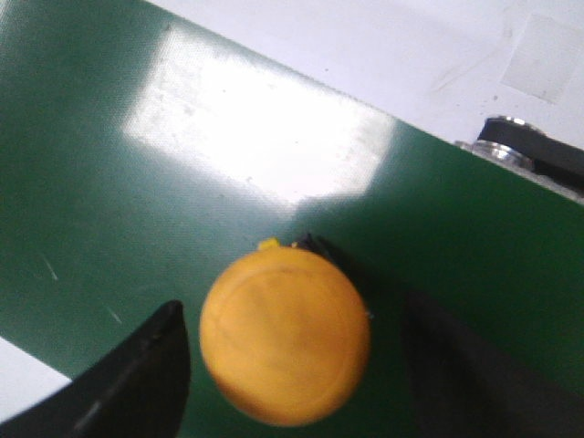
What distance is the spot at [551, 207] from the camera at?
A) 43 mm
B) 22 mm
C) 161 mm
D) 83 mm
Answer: C
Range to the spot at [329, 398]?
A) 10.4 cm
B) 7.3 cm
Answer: A
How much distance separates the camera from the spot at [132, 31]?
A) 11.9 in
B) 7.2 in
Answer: B
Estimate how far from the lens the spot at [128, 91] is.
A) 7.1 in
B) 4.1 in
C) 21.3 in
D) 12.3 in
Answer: A
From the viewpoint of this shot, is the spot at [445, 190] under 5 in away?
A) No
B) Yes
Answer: A
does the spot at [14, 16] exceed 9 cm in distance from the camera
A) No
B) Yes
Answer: B
